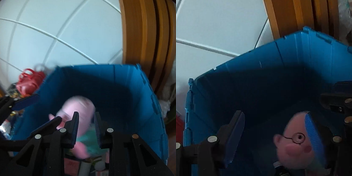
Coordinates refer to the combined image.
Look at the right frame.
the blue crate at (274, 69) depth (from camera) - 393 mm.
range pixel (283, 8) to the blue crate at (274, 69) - 278 mm.
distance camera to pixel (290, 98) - 481 mm.
